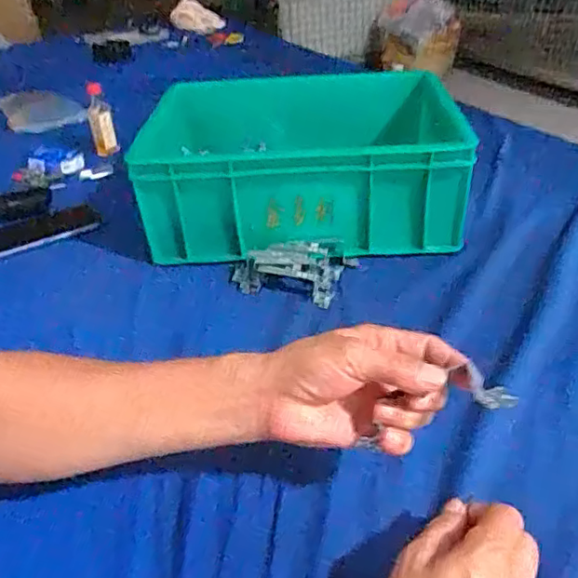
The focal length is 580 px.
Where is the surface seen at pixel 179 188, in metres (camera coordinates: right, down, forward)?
(-0.125, -0.115, 0.661)

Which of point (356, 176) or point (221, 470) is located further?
point (356, 176)

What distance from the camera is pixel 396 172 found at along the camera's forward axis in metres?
0.661

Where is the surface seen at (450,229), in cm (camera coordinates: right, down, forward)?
(19.8, -7.3, 69.8)

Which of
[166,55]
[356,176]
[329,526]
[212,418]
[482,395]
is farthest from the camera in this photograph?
[166,55]

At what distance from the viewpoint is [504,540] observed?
0.336 meters

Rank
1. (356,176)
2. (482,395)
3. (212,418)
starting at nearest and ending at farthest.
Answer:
(482,395) < (212,418) < (356,176)

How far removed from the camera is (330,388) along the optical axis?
1.216 feet

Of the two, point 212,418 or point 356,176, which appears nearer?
point 212,418

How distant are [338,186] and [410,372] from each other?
34.6 cm

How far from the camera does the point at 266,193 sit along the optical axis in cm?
67.0

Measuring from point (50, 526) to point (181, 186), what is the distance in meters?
0.368

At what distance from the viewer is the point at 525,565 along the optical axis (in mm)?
342

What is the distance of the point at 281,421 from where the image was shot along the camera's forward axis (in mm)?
388

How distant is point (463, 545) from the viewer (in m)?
0.332

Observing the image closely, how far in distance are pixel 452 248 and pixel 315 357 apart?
0.405 metres

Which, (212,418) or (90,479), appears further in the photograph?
(90,479)

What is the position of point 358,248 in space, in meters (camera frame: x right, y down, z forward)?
(0.086, -0.050, 0.705)

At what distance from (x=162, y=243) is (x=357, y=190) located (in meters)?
0.247

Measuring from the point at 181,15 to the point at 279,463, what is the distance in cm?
160.3

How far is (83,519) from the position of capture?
1.495 feet

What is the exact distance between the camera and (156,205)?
68.0 cm

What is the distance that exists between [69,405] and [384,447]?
215mm
